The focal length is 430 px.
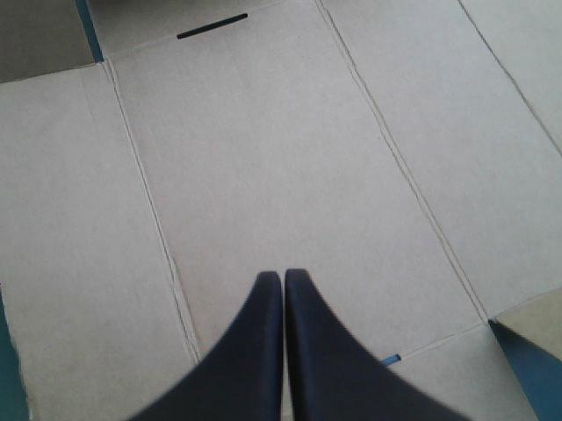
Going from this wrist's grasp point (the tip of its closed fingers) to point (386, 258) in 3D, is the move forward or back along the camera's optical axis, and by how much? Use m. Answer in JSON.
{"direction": "forward", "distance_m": 0.185}

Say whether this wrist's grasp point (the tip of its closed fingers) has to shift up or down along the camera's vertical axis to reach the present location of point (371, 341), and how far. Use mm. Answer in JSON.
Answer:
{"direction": "down", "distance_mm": 69}

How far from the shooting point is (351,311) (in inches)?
11.54

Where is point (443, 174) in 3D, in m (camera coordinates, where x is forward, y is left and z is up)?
(0.324, -0.123, 0.011)

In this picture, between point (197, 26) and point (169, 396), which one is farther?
point (197, 26)

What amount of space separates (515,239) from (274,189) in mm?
174

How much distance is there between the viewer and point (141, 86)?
13.80 inches

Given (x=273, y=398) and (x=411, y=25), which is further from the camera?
(x=411, y=25)

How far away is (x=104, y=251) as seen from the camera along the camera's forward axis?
307mm

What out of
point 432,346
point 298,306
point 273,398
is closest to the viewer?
point 273,398

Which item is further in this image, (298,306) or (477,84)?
(477,84)

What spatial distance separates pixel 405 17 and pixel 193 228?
0.249 meters

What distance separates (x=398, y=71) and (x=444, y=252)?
0.149 metres

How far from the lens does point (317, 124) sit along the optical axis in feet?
1.112

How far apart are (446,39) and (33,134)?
13.29 inches

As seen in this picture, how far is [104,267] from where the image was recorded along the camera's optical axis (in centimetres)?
30.3

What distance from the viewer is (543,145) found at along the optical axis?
333 mm

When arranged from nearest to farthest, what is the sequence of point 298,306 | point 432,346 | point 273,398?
point 273,398 → point 298,306 → point 432,346

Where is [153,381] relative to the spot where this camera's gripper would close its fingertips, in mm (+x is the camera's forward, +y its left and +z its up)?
(160, 81, -92)

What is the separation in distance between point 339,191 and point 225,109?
11.1 cm

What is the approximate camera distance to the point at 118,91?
348 millimetres

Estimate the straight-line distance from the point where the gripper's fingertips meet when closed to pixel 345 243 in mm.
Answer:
194

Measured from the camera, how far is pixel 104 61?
35.8 centimetres

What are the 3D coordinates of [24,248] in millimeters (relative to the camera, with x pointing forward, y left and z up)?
(307, 177, -42)

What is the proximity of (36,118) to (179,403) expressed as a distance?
338 millimetres

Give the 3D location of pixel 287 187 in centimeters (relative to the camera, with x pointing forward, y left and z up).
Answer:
(32.2, -0.7, 0.1)

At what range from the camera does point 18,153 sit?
33.0 cm
